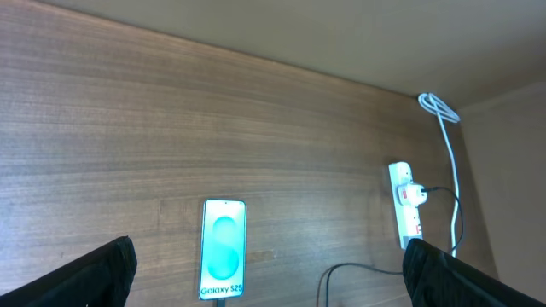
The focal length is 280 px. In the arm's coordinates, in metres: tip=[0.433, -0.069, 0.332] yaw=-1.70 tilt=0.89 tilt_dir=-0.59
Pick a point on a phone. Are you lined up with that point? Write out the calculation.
Phone: pixel (224, 212)
Where the gripper would land if lowered vertically: (151, 243)
Gap right in the picture ≈ 0.102 m
Gap up in the picture ≈ 0.048 m
Picture right, in the arm's axes = (cos(yaw), sin(yaw)) = (cos(-1.70), sin(-1.70)) = (-0.129, -0.992)
Picture up, in the arm's axes = (-sin(yaw), cos(yaw)) = (0.992, -0.129)
Move = gap right × picture right + gap up × picture up = 0.102 × (-0.129, -0.992) + 0.048 × (0.992, -0.129) = (0.034, -0.107) m
New position = tip + move = (0.433, -0.069) + (0.034, -0.107) = (0.467, -0.176) m
Distance to move = √(0.034² + (-0.107)²) = 0.112 m
Lined up (within 0.02 m)? 0.112 ≥ 0.02, so no
